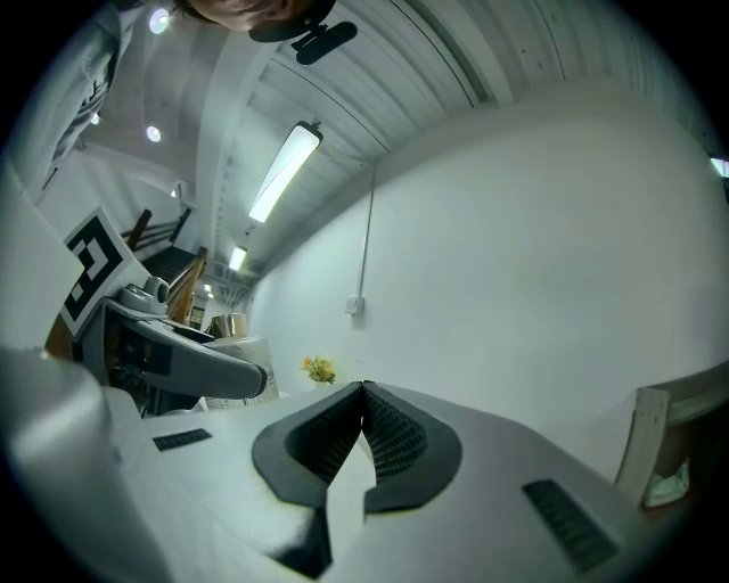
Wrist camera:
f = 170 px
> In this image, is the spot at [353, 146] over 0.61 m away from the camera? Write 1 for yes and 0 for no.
1
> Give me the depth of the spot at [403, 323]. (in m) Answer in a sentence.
The spot at [403, 323] lies at roughly 0.65 m from the camera.
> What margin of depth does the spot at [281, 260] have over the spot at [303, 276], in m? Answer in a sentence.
Subtracting the depth of the spot at [303, 276] from that of the spot at [281, 260] gives 0.79 m.
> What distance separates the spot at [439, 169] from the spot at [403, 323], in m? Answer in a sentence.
As the crow flies, the spot at [439, 169] to the spot at [403, 323] is 0.80 m.
